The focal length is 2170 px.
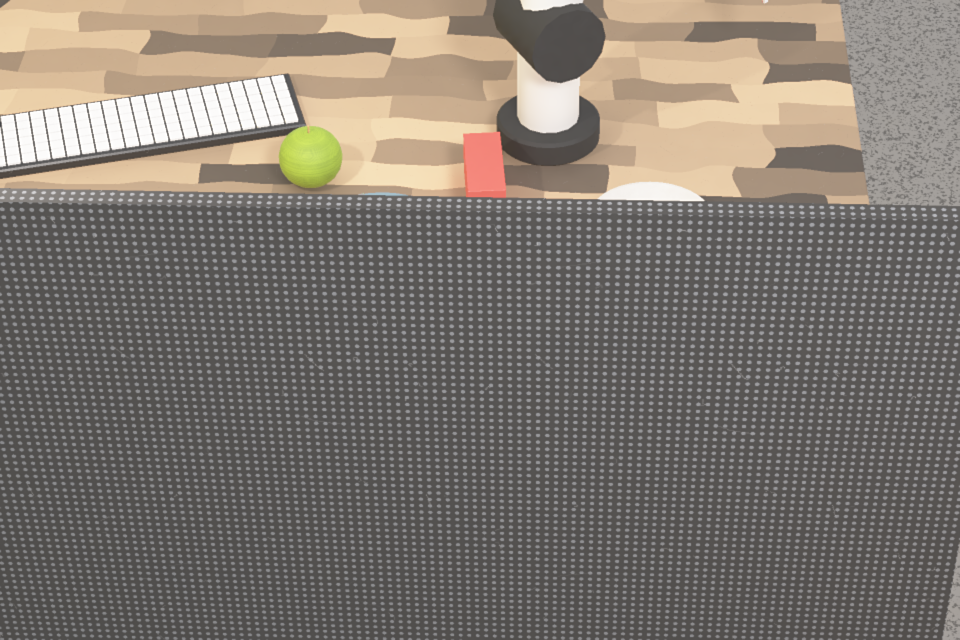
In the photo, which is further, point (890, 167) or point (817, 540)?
point (890, 167)

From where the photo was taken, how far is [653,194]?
270.6cm

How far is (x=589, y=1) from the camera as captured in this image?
3097mm

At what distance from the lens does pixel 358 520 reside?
6.876ft

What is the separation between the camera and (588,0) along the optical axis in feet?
10.167

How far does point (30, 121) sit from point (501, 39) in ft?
2.153

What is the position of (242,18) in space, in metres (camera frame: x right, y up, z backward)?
(-0.336, 0.427, -3.074)

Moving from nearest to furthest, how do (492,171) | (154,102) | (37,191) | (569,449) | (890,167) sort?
(37,191) → (569,449) → (492,171) → (154,102) → (890,167)

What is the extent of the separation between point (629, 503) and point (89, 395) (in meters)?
0.517

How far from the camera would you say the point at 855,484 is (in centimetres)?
203.2

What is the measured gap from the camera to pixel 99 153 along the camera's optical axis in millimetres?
2796

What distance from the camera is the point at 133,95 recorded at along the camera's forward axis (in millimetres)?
2925

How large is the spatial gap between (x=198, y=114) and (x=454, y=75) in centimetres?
35.5

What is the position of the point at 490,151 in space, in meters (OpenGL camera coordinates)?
(0.013, 0.210, -2.710)

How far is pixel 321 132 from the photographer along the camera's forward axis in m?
2.724

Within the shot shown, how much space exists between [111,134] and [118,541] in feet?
2.757

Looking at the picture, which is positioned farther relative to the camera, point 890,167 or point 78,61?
point 890,167
